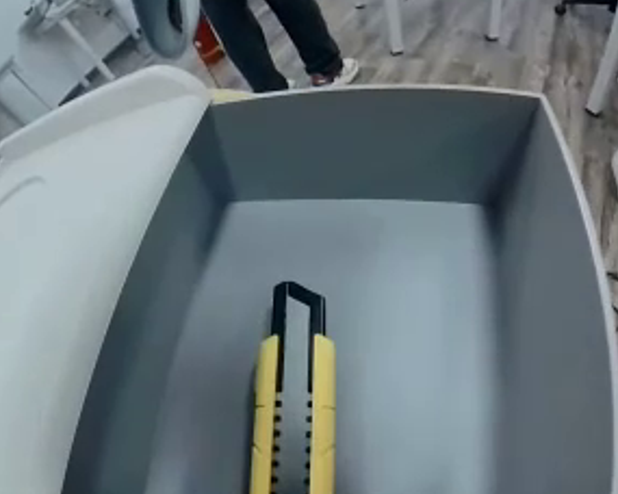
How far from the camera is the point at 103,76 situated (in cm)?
247.2

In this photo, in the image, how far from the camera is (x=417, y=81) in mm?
1292

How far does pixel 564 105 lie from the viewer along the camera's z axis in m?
1.059

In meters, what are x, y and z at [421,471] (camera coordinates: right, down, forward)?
(0.042, 0.077, 0.094)

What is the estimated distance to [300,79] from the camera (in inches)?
59.35

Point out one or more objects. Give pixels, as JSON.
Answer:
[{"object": "open grey box", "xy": [545, 341]}, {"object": "utility knife", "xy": [285, 438]}]

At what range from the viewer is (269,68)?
4.227 ft

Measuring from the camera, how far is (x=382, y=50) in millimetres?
1482

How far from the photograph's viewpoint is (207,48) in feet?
6.102

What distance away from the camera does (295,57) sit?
64.56 inches

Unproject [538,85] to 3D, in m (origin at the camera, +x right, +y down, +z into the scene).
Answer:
(0.872, -0.674, 1.143)
